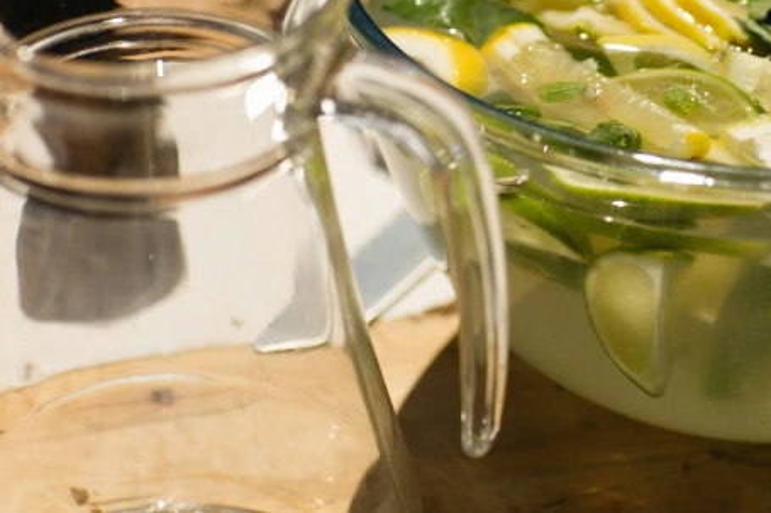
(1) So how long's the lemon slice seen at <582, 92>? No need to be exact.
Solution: 8 centimetres
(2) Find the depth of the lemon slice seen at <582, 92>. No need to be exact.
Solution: 66 centimetres
